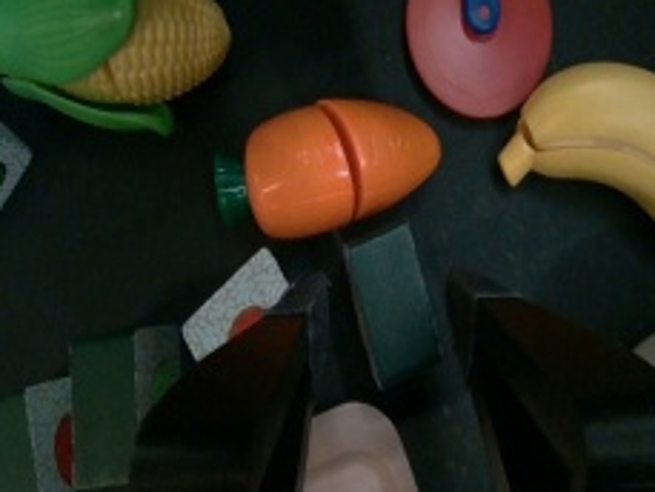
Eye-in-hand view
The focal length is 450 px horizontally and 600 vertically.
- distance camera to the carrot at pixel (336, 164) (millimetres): 153
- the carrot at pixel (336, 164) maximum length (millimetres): 68
